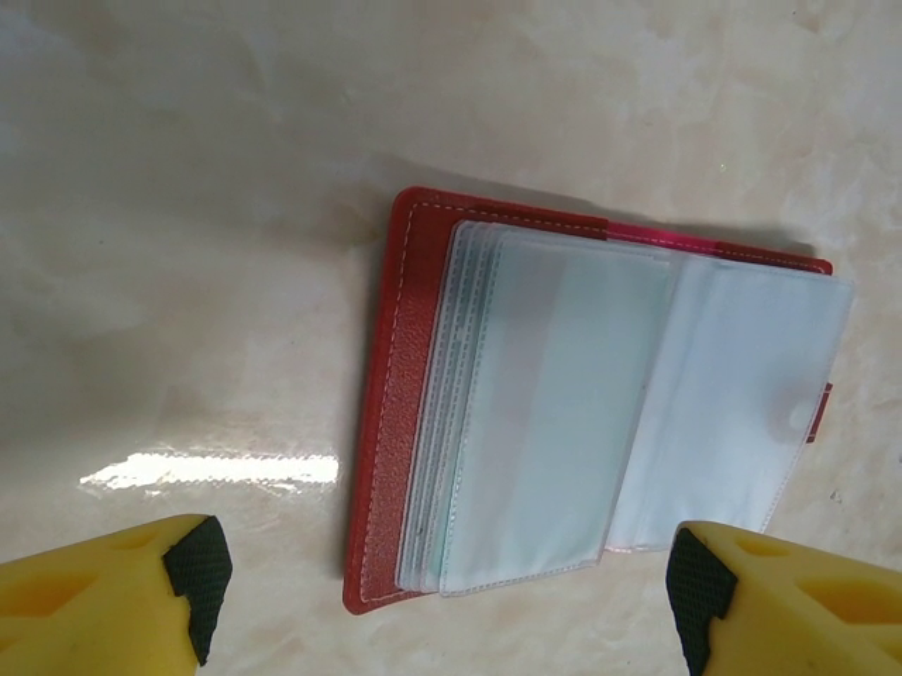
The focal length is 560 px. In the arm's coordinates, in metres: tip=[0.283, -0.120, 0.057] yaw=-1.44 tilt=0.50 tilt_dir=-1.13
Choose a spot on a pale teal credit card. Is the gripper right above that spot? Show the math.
Pale teal credit card: pixel (564, 409)
Going straight down, the gripper lands at: (367, 446)
Offset right in the image ≈ 0.050 m
Offset up in the image ≈ 0.003 m
Image right, in the arm's axes = (cos(yaw), sin(yaw)) = (cos(-1.44), sin(-1.44)) = (0.130, -0.991)
Image up, in the arm's axes = (-sin(yaw), cos(yaw)) = (0.991, 0.130)
Move = offset right × image right + offset up × image up = 0.050 × (0.130, -0.991) + 0.003 × (0.991, 0.130) = (0.009, -0.049) m
Target = tip + move = (0.283, -0.120) + (0.009, -0.049) = (0.292, -0.169) m
Distance to move = √(0.009² + (-0.049)²) = 0.050 m
Lined up (within 0.02 m)? 0.050 ≥ 0.02, so no
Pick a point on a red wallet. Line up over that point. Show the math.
Red wallet: pixel (398, 354)
Going straight down, the gripper lands at: (367, 446)
Offset right in the image ≈ 0.007 m
Offset up in the image ≈ 0.021 m
Image right, in the arm's axes = (cos(yaw), sin(yaw)) = (cos(-1.44), sin(-1.44)) = (0.130, -0.991)
Image up, in the arm's axes = (-sin(yaw), cos(yaw)) = (0.991, 0.130)
Move = offset right × image right + offset up × image up = 0.007 × (0.130, -0.991) + 0.021 × (0.991, 0.130) = (0.022, -0.004) m
Target = tip + move = (0.283, -0.120) + (0.022, -0.004) = (0.305, -0.124) m
Distance to move = √(0.022² + (-0.004)²) = 0.022 m
Lined up to begin with (within 0.02 m)? 0.022 ≥ 0.02, so no
